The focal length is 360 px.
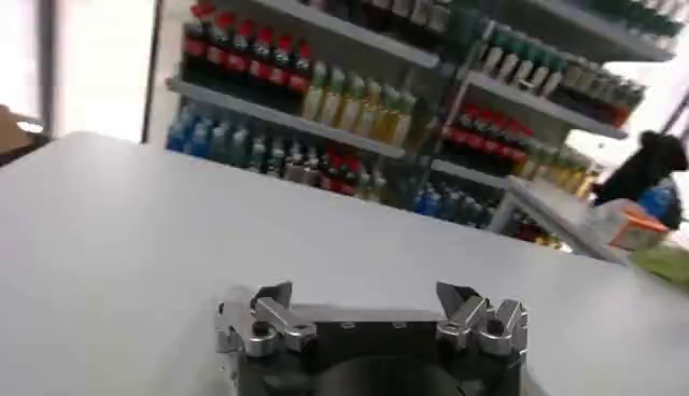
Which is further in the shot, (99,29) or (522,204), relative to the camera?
(99,29)

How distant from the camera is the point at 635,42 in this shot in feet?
4.646

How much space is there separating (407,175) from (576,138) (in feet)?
3.585

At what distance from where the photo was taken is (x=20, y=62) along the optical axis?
162.5 centimetres

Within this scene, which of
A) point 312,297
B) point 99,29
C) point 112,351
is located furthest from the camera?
point 99,29

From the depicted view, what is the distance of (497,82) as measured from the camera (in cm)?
137.8

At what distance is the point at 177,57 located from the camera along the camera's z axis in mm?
1206

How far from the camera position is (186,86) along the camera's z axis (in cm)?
117.3

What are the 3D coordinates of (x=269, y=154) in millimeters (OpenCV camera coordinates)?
(-291, -184, 1364)

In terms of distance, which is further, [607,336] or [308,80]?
[308,80]

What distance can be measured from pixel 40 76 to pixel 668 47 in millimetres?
2774

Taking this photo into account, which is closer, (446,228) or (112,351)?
(112,351)

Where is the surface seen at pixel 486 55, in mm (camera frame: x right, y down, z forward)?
(537, -562, 1351)

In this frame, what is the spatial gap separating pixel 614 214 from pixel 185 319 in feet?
3.752

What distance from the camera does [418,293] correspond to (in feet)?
1.453

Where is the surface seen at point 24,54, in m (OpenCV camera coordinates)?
(-1.463, -0.674, 1.611)

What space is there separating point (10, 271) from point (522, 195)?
53.69 inches

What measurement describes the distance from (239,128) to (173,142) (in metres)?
0.243

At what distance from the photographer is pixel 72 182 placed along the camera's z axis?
40.4 cm

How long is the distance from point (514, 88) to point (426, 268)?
1.160 m

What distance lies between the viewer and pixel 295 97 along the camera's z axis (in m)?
1.293

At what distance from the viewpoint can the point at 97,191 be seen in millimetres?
405

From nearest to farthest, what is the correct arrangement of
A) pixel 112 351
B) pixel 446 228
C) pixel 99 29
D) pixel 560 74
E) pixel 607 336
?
pixel 112 351, pixel 607 336, pixel 446 228, pixel 560 74, pixel 99 29
